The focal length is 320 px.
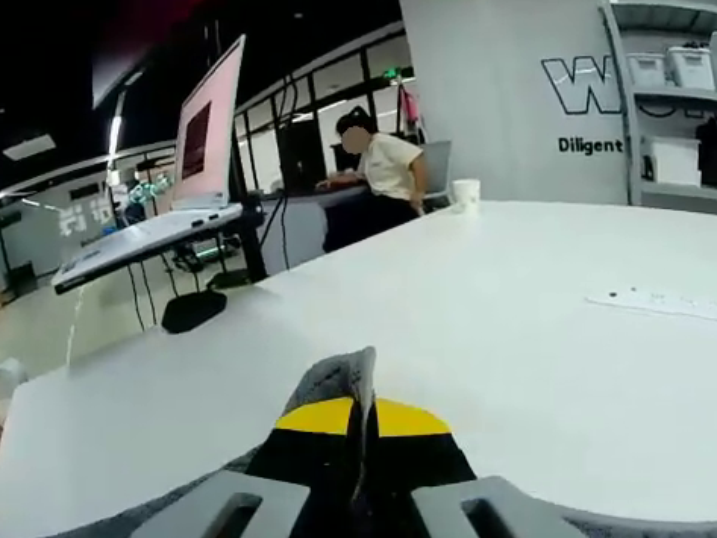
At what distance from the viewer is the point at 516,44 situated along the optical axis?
179.7 cm

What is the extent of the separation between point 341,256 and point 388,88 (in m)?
3.54

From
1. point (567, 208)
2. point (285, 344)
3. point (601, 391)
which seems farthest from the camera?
point (567, 208)

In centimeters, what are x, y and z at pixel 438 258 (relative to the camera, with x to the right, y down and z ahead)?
(12.4, -1.6, 48.3)

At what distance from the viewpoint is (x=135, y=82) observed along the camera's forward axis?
43.0cm

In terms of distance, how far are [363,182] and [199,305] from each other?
1.90 m

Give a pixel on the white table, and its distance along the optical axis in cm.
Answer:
[504, 344], 24.4 cm

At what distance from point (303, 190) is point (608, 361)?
7.592ft

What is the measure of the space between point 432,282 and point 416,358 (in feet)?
0.53

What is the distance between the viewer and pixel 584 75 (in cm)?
157.6

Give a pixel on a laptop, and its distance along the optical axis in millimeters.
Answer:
(176,178), 568 millimeters

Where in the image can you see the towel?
[340,378]

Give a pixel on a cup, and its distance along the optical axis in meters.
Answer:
(466,194), 0.746 meters

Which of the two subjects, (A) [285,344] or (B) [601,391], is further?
(A) [285,344]

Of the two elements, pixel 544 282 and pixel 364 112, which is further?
pixel 364 112

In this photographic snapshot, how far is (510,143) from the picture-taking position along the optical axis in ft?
7.09

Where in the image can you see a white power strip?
(685, 306)

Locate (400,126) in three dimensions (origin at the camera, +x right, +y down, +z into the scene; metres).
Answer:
(0.356, -1.178, 2.454)

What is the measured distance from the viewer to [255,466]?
0.210ft

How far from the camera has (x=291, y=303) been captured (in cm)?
40.1

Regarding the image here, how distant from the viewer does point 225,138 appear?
36.4cm

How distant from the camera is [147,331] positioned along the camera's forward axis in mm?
365
